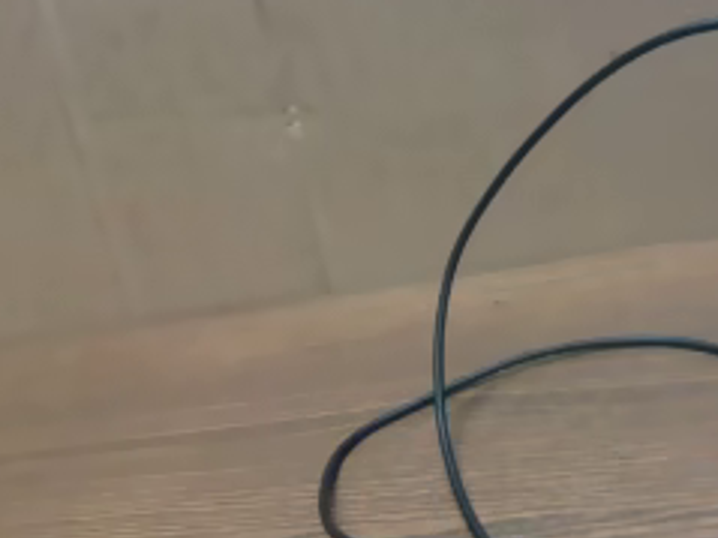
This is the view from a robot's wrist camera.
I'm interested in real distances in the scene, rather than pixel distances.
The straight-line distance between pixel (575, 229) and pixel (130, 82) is 11.6 in.
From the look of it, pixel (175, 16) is 24.0 in from the camera.
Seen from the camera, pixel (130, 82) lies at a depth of 24.8 in.
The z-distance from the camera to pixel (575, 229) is 24.3 in.
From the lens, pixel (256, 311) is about 25.9 in away.
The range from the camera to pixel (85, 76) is 24.9 in.
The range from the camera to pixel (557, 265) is 24.3 in.
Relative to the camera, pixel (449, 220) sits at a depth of 24.8 in.
